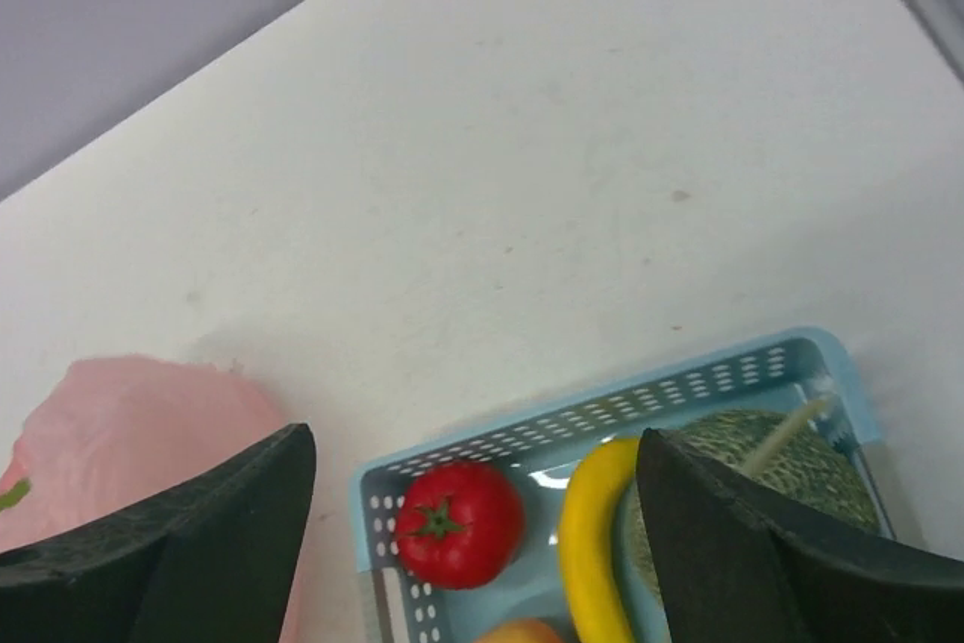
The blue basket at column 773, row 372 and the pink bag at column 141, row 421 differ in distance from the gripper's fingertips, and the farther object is the pink bag.
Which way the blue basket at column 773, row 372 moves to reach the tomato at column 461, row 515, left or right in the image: left.
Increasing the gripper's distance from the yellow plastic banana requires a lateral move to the left.
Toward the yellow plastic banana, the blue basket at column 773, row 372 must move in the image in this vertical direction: down.
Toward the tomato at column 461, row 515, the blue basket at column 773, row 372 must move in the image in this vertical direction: down.
